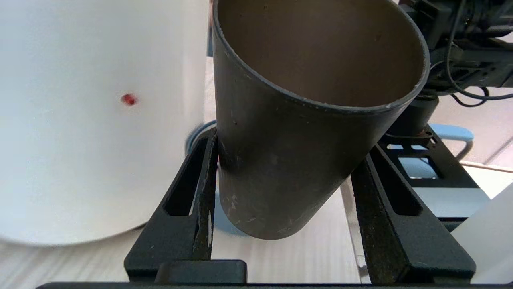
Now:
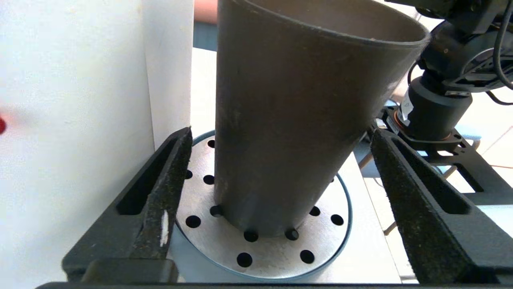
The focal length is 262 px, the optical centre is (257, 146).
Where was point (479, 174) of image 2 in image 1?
[444, 165]
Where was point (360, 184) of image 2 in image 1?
hidden
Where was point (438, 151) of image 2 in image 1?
[412, 146]
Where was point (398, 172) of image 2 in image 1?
on the gripper
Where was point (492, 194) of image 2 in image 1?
[450, 181]
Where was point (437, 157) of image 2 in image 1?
[410, 150]
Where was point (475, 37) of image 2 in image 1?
[432, 51]
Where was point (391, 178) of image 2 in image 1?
on the gripper
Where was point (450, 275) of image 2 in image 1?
on the gripper
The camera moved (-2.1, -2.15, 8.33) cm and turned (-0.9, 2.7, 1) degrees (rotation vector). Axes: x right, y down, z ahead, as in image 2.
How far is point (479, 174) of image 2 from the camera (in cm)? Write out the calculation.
In image 1: (444, 165)
Lens distortion: small
With the camera's turn undone = (444, 165) rotated by (0.9, -2.7, -1) degrees = (426, 157)
Parallax in x = 426 − 479 = -53 px
Pixels from centre = 426 − 257 = 169 px
Depth = (focal length × move right − pixels from centre × move ahead) ÷ parallax = (262 × (-2.1) − 169 × 8.33) ÷ (-53) = (-550.2 − 1407.77) ÷ (-53) = -1957.97 ÷ (-53) = 36.9 cm
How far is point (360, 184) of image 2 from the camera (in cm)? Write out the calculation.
In image 1: hidden, so can't triangulate
Depth ≈ 26.0 cm
